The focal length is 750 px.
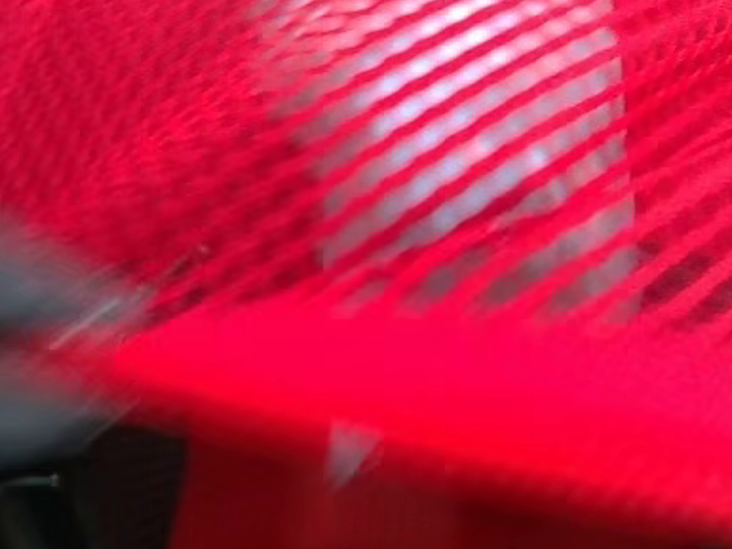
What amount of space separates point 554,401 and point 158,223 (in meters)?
0.044

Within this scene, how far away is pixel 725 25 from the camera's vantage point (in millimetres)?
100

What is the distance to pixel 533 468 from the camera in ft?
0.208

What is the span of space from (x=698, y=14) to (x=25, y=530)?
100 mm

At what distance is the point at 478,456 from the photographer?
0.062 metres

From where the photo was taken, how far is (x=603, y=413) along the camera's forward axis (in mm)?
68

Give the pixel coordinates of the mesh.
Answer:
[2, 19]

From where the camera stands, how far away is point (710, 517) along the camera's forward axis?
7.0cm

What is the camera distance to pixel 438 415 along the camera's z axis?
6.4cm

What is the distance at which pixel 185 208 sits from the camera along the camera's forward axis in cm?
7.8

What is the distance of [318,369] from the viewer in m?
0.065

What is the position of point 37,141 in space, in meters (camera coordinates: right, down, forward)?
(-0.043, -0.017, 0.094)

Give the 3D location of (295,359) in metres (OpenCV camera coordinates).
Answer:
(-0.006, 0.007, 0.065)
